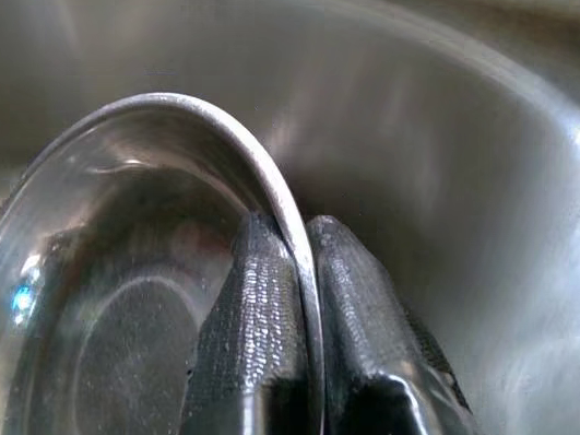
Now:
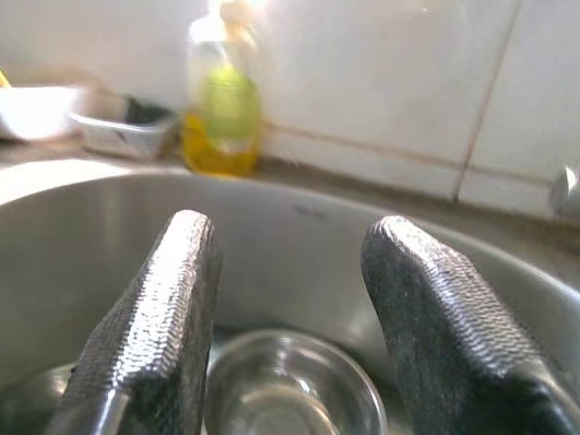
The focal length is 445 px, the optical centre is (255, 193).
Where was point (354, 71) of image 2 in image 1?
out of view
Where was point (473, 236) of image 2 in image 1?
[419, 19]
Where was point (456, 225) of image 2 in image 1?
[397, 5]
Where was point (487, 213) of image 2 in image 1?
out of view
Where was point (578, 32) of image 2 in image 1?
out of view
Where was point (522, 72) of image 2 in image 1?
out of view
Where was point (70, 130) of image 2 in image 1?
out of view
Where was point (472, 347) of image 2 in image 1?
on the gripper
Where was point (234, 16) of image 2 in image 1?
out of view
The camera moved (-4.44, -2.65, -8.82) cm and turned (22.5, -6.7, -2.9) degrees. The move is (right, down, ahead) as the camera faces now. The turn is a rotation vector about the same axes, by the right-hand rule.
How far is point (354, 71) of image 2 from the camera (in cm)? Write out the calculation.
Match in image 1: out of view, so can't triangulate
Depth by eye: about 40.2 cm
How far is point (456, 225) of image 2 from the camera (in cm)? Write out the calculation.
Match in image 1: (397, 5)
Lens distortion: small
Corrected for the turn = (397, 5) rotated by (-22.5, 6.7, 2.9) degrees = (448, 194)
Shift in y = 194 - 225 = -31 px
Pixels from centre = 194 - 193 = 1 px
Depth = (focal length * move down - pixels from centre * move ahead) / shift = (445 * (-2.65) - 1 * (-8.82)) / (-31) = (-1179.25 - (-8.82)) / (-31) = -1170.43 / (-31) = 37.8 cm
